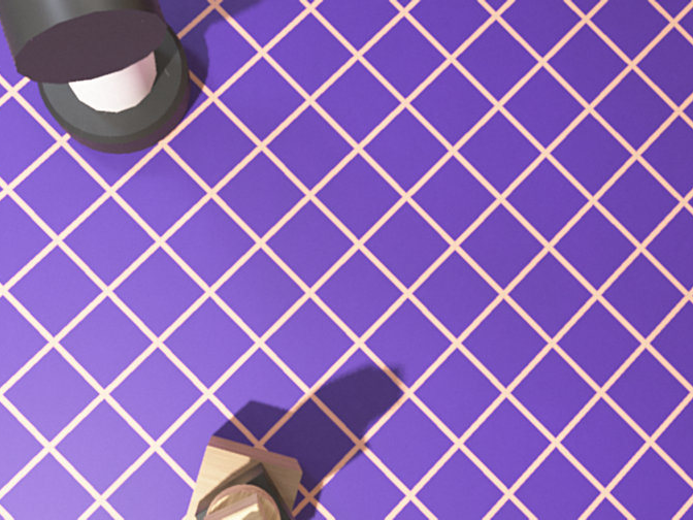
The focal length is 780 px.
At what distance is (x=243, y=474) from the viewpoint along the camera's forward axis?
0.466m

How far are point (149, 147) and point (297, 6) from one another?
15.1 cm

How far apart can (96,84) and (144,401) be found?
0.212m

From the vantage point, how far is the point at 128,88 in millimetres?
481

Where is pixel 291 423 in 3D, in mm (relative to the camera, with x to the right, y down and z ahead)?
(-38, 113, 538)

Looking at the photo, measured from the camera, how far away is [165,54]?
20.52 inches

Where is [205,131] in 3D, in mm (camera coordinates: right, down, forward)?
(-100, -92, 554)

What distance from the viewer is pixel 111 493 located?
0.517 meters

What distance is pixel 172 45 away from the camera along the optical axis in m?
0.522

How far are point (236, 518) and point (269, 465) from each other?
0.322 feet

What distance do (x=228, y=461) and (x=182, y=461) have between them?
6.9 cm

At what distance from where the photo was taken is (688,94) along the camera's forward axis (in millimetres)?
605

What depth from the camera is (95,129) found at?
0.509 m

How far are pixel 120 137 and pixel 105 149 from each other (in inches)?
0.88

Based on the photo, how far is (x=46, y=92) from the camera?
0.508m

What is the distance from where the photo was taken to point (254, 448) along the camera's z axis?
0.527 meters

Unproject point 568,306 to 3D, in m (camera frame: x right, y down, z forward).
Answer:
(0.161, 0.034, 0.573)

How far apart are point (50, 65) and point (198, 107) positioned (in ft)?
0.588
